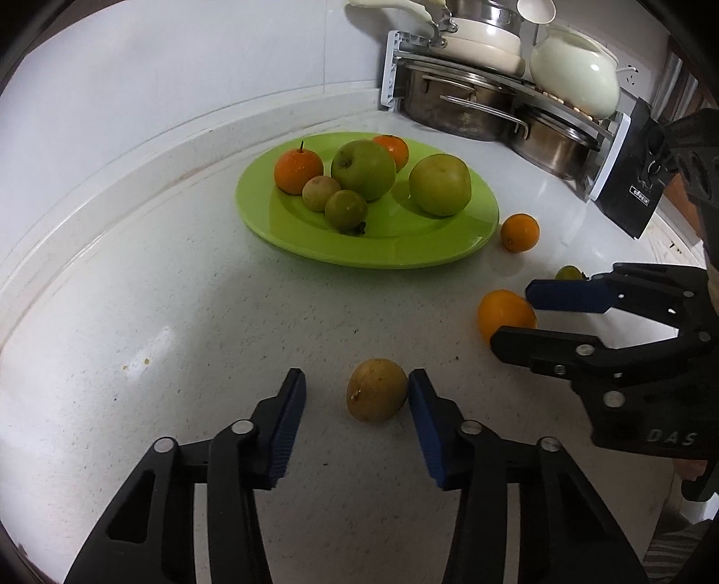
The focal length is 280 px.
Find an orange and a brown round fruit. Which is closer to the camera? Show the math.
Orange: pixel (520, 230), depth ≈ 17.9 cm
Brown round fruit: pixel (378, 382), depth ≈ 10.7 cm
Depths: 10.7 < 17.9
Closer to the camera: brown round fruit
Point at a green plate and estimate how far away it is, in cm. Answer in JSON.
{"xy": [400, 236], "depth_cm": 18.7}
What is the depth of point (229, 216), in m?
0.20
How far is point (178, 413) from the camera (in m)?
0.11
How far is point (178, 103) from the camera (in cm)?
19.0
